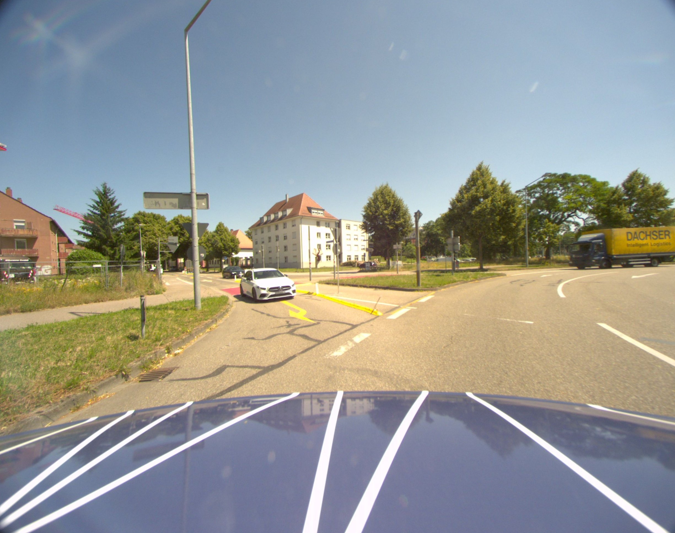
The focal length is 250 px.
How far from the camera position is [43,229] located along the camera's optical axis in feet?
121

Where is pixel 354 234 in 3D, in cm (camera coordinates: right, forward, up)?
(440, 6543, 832)

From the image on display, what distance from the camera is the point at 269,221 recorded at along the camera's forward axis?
66.0 metres

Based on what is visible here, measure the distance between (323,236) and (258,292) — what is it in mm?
50295

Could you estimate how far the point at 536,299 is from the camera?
8109mm

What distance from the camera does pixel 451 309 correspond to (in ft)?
24.4

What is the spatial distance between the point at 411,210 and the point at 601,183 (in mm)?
28482

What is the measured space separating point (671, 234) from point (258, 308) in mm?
34973

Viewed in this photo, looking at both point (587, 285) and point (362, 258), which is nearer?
point (587, 285)

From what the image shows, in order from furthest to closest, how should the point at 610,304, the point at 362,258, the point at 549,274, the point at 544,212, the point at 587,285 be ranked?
the point at 362,258, the point at 544,212, the point at 549,274, the point at 587,285, the point at 610,304

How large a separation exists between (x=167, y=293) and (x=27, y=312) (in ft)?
18.8

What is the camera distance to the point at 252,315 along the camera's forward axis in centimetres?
854

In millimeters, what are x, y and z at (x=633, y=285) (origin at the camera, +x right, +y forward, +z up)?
(12014, 10008, -783)

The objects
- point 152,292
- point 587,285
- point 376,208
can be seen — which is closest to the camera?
point 587,285

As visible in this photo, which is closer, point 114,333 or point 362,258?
point 114,333

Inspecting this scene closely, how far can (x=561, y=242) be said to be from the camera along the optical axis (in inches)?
1191

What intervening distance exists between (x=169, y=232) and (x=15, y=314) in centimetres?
6749

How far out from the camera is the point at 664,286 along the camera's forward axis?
925cm

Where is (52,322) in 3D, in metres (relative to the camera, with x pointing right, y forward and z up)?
(-9.44, 8.43, -1.87)

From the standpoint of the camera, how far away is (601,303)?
7099 mm

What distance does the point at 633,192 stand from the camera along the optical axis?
2910cm

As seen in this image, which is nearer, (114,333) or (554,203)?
(114,333)

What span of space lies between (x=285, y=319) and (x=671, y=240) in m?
34.4
